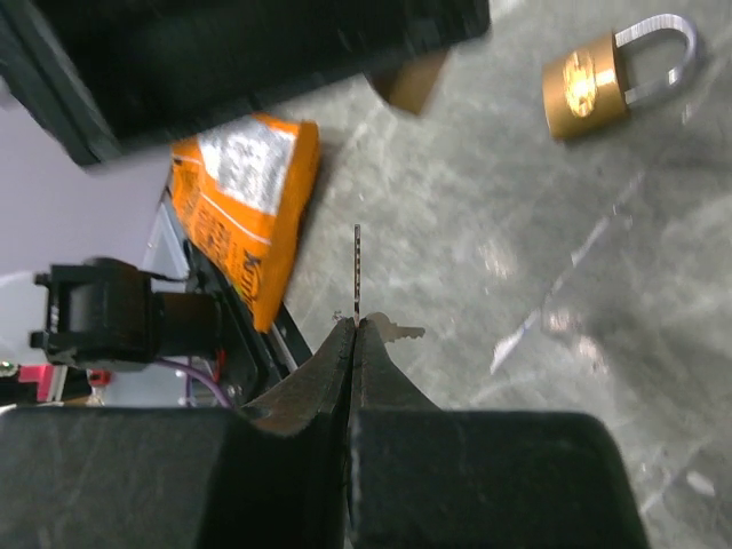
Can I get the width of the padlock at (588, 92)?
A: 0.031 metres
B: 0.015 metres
A: 0.031 metres
